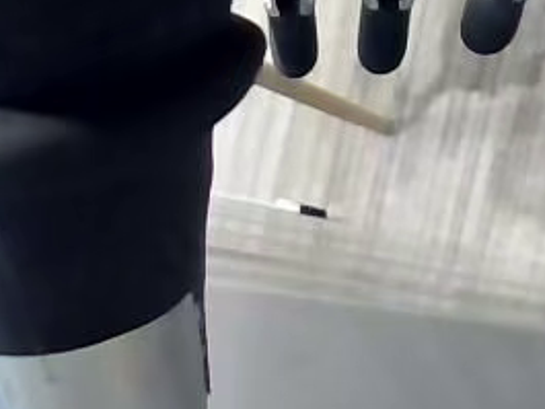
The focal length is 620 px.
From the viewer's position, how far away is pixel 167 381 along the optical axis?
0.071 meters

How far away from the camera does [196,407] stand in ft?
0.255

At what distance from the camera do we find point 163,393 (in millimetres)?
71

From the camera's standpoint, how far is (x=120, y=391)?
0.067 metres

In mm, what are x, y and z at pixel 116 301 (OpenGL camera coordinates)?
(-15, -10, -63)

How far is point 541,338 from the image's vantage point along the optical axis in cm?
25.8

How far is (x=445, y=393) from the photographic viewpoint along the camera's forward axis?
0.236 metres

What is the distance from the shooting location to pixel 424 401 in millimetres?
232

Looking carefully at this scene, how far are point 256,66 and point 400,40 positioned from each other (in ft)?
0.395

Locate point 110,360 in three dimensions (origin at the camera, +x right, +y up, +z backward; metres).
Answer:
(-0.017, -0.016, -0.065)

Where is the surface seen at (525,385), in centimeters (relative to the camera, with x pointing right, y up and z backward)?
(10.6, -7.6, -25.3)

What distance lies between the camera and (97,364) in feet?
0.213

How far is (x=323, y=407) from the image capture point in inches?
8.44
